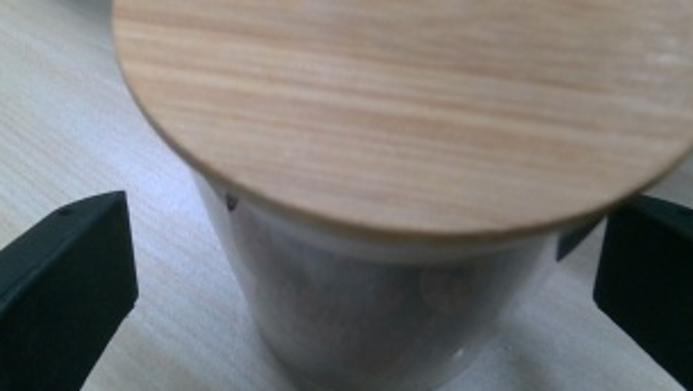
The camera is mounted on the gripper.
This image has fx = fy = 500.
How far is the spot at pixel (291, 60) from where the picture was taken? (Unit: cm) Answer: 6.9 cm
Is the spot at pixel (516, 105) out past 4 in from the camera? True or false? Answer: False
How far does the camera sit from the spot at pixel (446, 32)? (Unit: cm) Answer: 7.3 cm
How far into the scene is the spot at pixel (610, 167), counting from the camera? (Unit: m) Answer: 0.061 m
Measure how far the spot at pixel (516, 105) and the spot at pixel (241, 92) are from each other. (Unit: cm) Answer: 3.7 cm
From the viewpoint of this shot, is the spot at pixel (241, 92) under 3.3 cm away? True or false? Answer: False
